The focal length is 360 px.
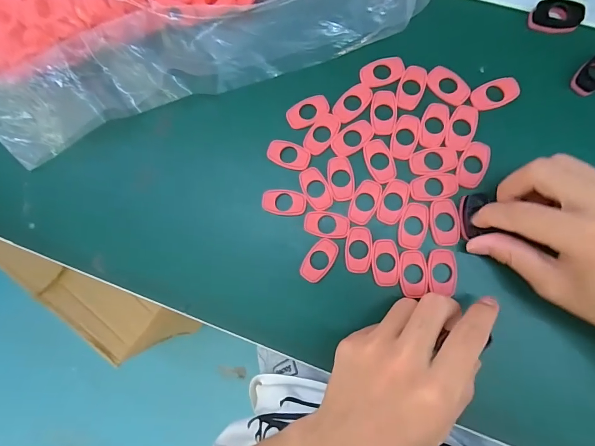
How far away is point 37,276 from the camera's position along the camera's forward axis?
686 mm

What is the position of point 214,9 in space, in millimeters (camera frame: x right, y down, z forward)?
(-63, -162, 271)

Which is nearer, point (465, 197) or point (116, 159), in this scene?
point (465, 197)

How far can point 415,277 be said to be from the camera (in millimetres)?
244

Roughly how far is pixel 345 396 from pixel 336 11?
0.891ft

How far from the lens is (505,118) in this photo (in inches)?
9.97

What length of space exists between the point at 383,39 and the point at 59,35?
23.6cm

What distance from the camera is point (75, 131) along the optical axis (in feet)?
0.892

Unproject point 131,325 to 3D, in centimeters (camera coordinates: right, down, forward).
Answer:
(-30.4, 18.7, 65.2)

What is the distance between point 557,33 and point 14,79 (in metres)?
0.389

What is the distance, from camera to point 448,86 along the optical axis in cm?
25.6

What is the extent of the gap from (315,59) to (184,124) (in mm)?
113

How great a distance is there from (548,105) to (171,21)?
28.2 cm

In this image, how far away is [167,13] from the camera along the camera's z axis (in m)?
0.266

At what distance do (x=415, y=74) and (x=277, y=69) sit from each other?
10.3cm

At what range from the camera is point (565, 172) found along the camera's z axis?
0.643 feet

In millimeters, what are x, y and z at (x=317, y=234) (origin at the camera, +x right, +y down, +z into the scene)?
(14, 8, 255)

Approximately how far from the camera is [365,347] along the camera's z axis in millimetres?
211

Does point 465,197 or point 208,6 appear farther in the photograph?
point 208,6

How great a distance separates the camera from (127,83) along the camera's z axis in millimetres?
267
